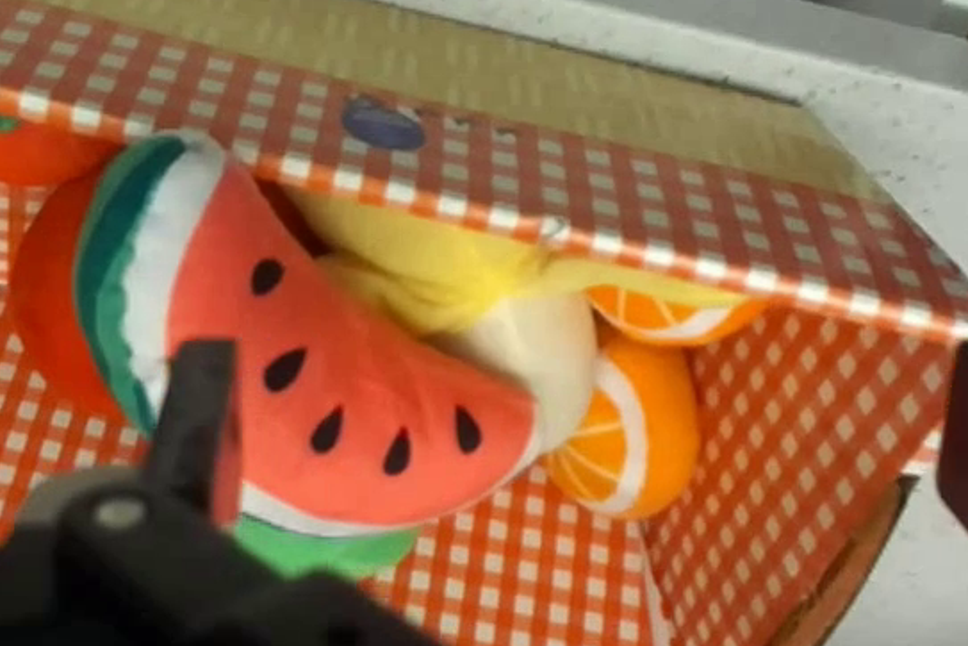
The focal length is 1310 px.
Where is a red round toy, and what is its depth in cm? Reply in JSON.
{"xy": [38, 304], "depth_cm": 32.2}
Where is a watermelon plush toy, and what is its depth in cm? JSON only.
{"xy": [387, 432], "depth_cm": 27.9}
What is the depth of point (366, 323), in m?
0.278
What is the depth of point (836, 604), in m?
0.294
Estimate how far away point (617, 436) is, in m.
0.354
